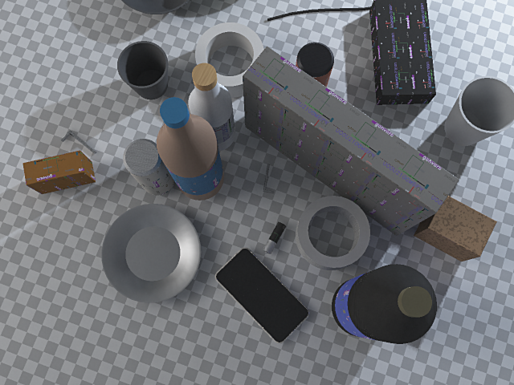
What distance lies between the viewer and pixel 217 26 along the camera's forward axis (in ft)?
3.00

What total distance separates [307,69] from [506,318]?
0.48 metres

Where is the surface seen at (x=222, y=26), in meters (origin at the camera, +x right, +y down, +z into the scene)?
(-0.056, -0.265, 0.915)

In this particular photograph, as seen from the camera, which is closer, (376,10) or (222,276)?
(222,276)

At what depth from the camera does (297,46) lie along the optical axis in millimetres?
960

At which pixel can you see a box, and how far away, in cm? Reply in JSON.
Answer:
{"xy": [59, 172], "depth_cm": 84.6}

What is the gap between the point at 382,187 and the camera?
2.437 ft

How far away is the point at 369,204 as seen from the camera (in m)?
0.84

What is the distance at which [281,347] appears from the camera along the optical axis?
85.7 cm

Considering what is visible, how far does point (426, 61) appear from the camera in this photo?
911mm

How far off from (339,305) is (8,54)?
67.3 centimetres

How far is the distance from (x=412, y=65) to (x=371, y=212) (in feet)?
0.80

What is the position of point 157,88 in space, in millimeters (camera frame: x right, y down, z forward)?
(-153, -161, 890)

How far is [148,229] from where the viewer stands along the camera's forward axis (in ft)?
2.92

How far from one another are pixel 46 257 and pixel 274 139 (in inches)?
15.52

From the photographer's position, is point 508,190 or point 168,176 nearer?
point 168,176

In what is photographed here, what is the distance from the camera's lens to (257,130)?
0.90 m
